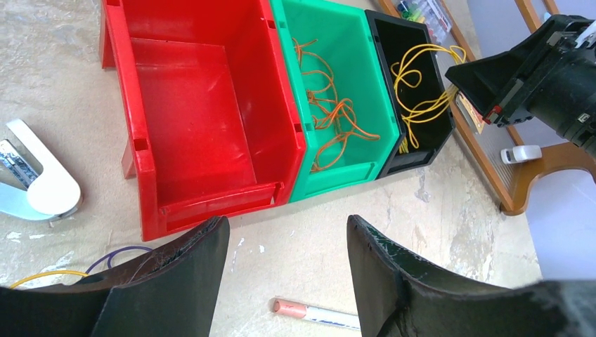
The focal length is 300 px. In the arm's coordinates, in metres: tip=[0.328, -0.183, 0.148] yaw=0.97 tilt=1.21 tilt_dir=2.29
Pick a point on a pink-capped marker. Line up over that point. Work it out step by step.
Pink-capped marker: at (286, 308)
Going straight down, the gripper lands at: (204, 240)
Gap right in the image ≈ 0.080 m
Gap up in the image ≈ -0.058 m
Image right, in the arm's axes = (cos(yaw), sin(yaw)) = (cos(0.97), sin(0.97)) = (0.565, 0.825)
Image up, in the arm's axes = (-sin(yaw), cos(yaw)) = (-0.825, 0.565)
Move = gap right × image right + gap up × image up = 0.080 × (0.565, 0.825) + (-0.058) × (-0.825, 0.565) = (0.093, 0.033) m
Goal = tip + move = (0.328, -0.183) + (0.093, 0.033) = (0.421, -0.150) m
Length of the move = √(0.093² + 0.033²) = 0.099 m
Lined up to begin with (within 0.02 m)? 0.099 ≥ 0.02, so no
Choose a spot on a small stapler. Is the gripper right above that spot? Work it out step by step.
Small stapler: at (48, 200)
Going straight down, the gripper lands at: (204, 240)
Gap right in the image ≈ -0.106 m
Gap up in the image ≈ 0.016 m
Image right, in the arm's axes = (cos(yaw), sin(yaw)) = (cos(0.97), sin(0.97)) = (0.565, 0.825)
Image up, in the arm's axes = (-sin(yaw), cos(yaw)) = (-0.825, 0.565)
Move = gap right × image right + gap up × image up = -0.106 × (0.565, 0.825) + 0.016 × (-0.825, 0.565) = (-0.073, -0.078) m
Goal = tip + move = (0.328, -0.183) + (-0.073, -0.078) = (0.255, -0.261) m
Length of the move = √((-0.073)² + (-0.078)²) = 0.107 m
Lined up (within 0.02 m)? 0.107 ≥ 0.02, so no
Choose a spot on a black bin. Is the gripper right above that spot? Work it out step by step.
Black bin: at (398, 34)
Going straight down, the gripper lands at: (204, 240)
Gap right in the image ≈ 0.191 m
Gap up in the image ≈ 0.253 m
Image right, in the arm's axes = (cos(yaw), sin(yaw)) = (cos(0.97), sin(0.97)) = (0.565, 0.825)
Image up, in the arm's axes = (-sin(yaw), cos(yaw)) = (-0.825, 0.565)
Move = gap right × image right + gap up × image up = 0.191 × (0.565, 0.825) + 0.253 × (-0.825, 0.565) = (-0.101, 0.301) m
Goal = tip + move = (0.328, -0.183) + (-0.101, 0.301) = (0.227, 0.118) m
Length of the move = √((-0.101)² + 0.301²) = 0.317 m
Lined up (within 0.02 m)? 0.317 ≥ 0.02, so no
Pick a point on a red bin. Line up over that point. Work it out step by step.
Red bin: at (214, 154)
Going straight down, the gripper lands at: (204, 240)
Gap right in the image ≈ 0.000 m
Gap up in the image ≈ 0.076 m
Image right, in the arm's axes = (cos(yaw), sin(yaw)) = (cos(0.97), sin(0.97)) = (0.565, 0.825)
Image up, in the arm's axes = (-sin(yaw), cos(yaw)) = (-0.825, 0.565)
Move = gap right × image right + gap up × image up = 0.000 × (0.565, 0.825) + 0.076 × (-0.825, 0.565) = (-0.063, 0.043) m
Goal = tip + move = (0.328, -0.183) + (-0.063, 0.043) = (0.265, -0.140) m
Length of the move = √((-0.063)² + 0.043²) = 0.076 m
Lined up to begin with (within 0.02 m)? 0.076 ≥ 0.02, so no
